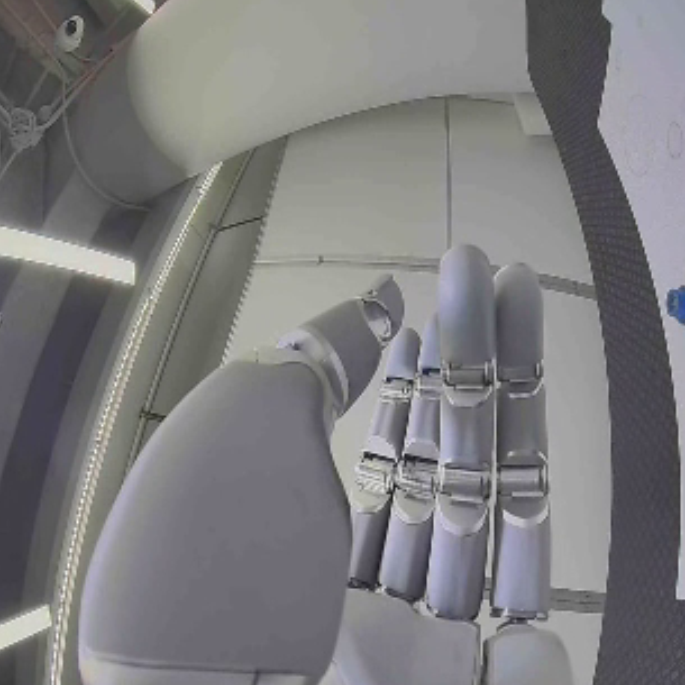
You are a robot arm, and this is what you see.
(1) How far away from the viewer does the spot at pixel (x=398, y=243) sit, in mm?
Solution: I'd say 1200 millimetres.
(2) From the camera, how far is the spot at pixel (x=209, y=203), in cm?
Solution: Close to 218.6 centimetres.
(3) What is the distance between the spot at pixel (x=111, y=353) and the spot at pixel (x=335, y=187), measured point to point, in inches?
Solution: Roughly 50.9 inches.
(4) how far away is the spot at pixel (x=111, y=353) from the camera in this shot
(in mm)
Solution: Around 1280 millimetres.
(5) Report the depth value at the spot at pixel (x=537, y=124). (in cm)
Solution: Its depth is about 116.6 centimetres.
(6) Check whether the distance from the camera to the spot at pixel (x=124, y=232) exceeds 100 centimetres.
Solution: yes
